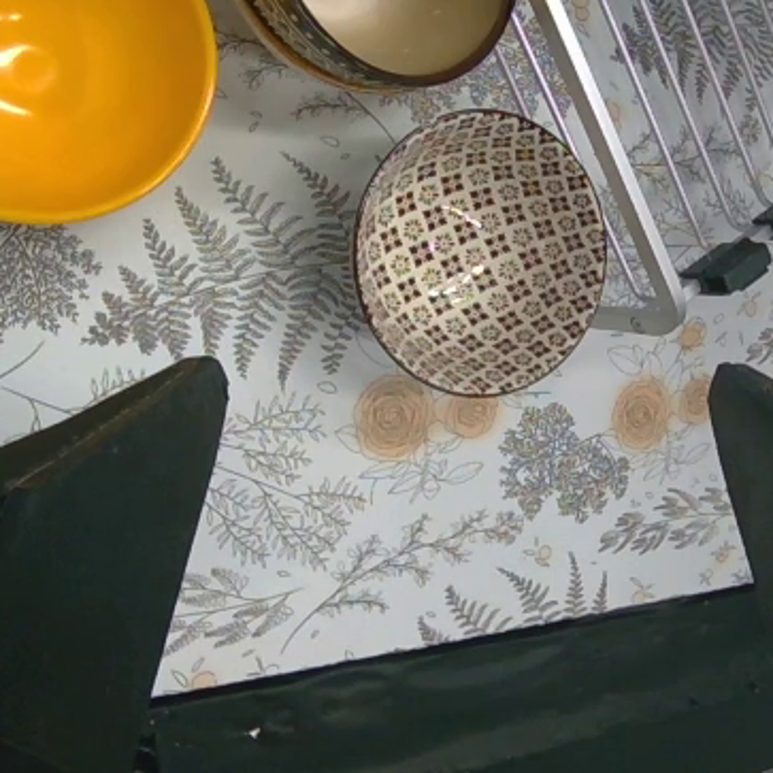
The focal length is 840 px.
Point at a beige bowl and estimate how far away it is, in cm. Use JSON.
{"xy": [478, 250], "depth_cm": 39.1}
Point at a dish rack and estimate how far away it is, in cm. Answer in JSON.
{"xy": [718, 99], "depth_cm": 46.9}
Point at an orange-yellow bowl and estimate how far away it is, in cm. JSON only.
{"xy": [18, 37], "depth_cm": 28.8}
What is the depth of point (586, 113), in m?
0.319
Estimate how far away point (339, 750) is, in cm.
38.5
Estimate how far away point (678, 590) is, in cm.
47.8
